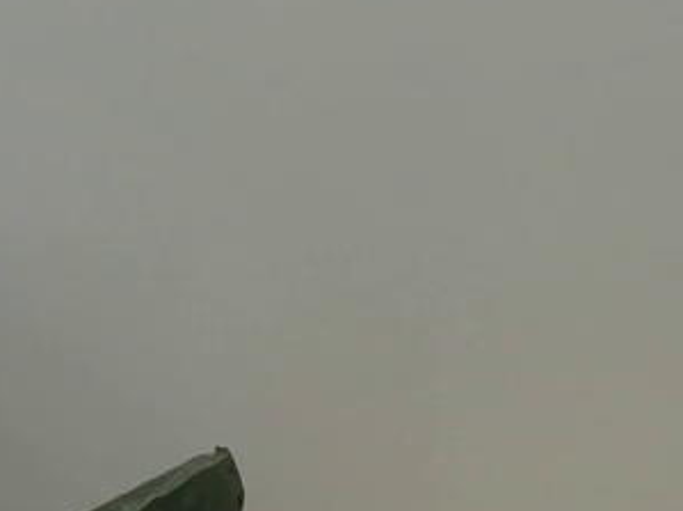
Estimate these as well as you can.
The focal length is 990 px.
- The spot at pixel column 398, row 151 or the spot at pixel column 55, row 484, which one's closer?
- The spot at pixel column 398, row 151 is nearer.
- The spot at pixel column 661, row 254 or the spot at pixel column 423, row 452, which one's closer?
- The spot at pixel column 661, row 254 is nearer.
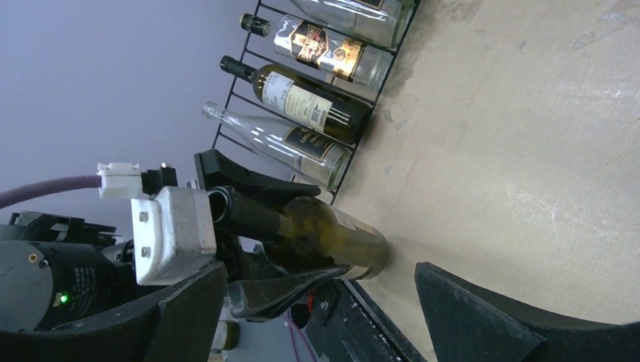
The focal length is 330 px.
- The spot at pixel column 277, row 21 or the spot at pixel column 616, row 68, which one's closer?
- The spot at pixel column 616, row 68 is nearer.
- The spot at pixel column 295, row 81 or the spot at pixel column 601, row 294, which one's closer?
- The spot at pixel column 601, row 294 is nearer.
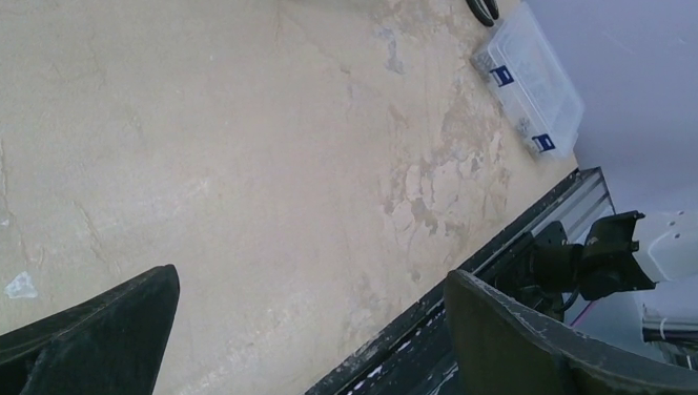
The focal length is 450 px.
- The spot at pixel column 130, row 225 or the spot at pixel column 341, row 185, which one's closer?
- The spot at pixel column 130, row 225 is nearer.
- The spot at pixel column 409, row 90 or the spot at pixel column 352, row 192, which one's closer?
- The spot at pixel column 352, row 192 is nearer.
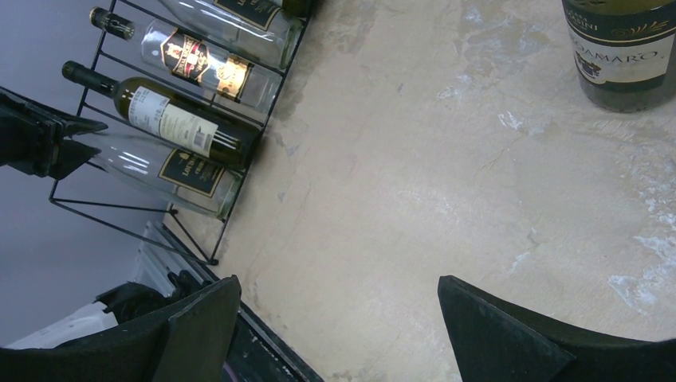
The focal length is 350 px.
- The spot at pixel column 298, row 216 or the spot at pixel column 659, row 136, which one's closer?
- The spot at pixel column 659, row 136 is nearer.
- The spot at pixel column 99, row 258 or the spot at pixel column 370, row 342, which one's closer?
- The spot at pixel column 370, row 342 is nearer.
